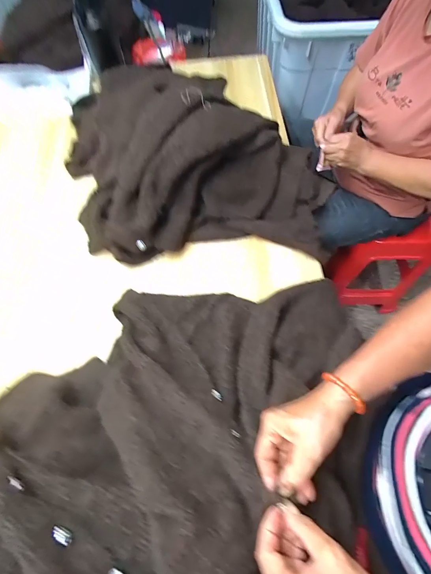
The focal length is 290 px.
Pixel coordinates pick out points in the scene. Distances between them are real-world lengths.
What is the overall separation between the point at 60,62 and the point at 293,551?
4.104ft

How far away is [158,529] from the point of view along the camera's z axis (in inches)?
11.69

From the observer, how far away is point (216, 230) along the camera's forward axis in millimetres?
641

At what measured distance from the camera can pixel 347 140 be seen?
629 mm

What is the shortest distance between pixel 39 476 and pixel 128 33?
1.16 meters

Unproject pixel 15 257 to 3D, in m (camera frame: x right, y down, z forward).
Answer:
(-0.637, -0.095, 0.926)

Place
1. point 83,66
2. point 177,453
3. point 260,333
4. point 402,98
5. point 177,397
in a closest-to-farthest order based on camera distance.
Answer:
point 177,453 → point 177,397 → point 260,333 → point 402,98 → point 83,66

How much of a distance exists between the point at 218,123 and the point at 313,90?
29.17 inches

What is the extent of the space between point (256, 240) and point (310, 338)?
243 millimetres

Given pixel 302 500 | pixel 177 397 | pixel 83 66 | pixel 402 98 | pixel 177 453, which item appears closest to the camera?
pixel 302 500

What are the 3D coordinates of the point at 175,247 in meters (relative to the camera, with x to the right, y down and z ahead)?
(-0.090, -0.089, 0.650)

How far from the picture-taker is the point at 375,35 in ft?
2.35

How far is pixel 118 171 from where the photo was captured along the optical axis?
1.924 ft

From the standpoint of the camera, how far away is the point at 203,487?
1.101ft

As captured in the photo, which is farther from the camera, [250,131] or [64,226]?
[64,226]

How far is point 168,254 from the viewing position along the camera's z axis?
64.8cm

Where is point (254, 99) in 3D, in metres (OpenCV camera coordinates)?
(0.120, -0.577, 0.894)

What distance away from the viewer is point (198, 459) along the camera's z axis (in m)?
0.37

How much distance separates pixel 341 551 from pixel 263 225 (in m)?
0.53

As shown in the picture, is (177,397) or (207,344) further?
(207,344)

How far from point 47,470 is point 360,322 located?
128.8 cm

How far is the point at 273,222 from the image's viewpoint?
0.64 m

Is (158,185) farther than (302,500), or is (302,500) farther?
(158,185)
